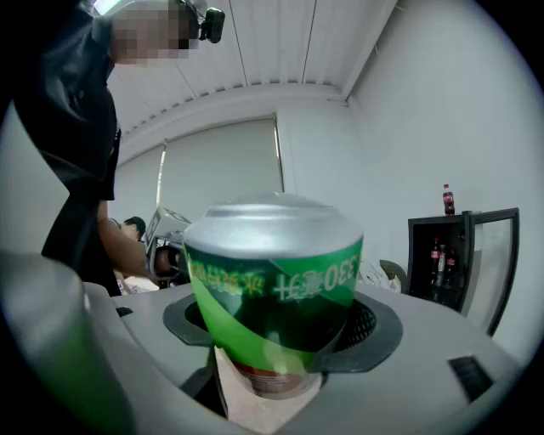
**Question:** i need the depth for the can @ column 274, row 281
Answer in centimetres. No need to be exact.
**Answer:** About 6 cm.

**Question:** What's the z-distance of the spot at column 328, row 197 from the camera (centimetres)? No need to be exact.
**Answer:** Its depth is about 115 cm.

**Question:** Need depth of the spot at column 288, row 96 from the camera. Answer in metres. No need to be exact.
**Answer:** 1.25 m.

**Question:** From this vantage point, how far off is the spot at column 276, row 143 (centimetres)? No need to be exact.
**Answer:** Roughly 135 cm from the viewpoint.

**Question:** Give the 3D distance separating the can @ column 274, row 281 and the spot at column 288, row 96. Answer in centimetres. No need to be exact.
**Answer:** Estimated: 193 cm.

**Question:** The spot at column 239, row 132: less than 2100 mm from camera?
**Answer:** Yes.

